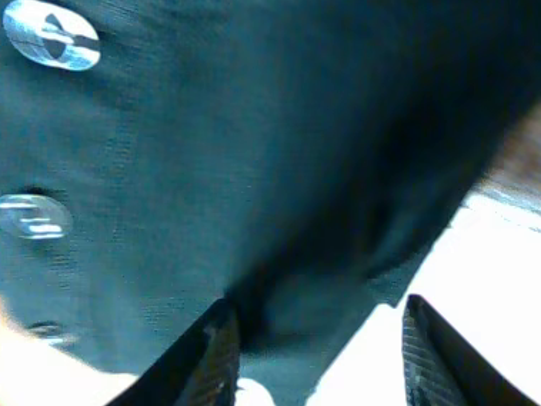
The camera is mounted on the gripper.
The TCP reaches the black garment at [293, 123] after a tool-frame translation of 0.6 cm left, 3.0 cm up and 4.4 cm forward.
